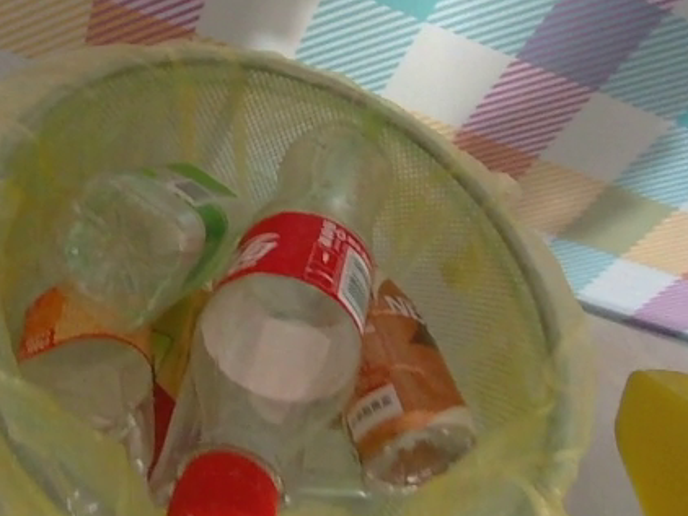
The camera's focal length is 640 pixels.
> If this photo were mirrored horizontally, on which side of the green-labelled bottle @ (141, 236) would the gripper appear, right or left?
Left
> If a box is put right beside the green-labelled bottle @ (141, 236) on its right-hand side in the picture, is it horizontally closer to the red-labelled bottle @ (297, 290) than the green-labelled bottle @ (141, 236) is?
Yes
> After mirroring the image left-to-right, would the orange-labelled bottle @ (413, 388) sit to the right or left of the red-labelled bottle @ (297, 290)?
Left
